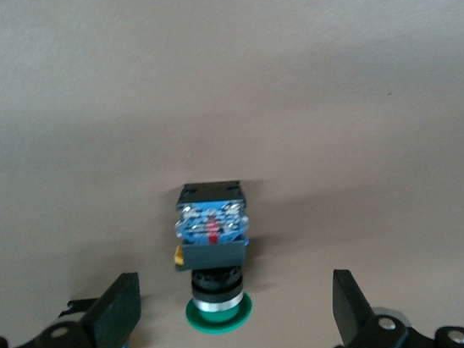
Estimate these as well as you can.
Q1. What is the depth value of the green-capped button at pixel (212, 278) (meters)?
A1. About 0.17 m.

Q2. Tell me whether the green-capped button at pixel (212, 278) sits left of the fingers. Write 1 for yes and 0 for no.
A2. 1

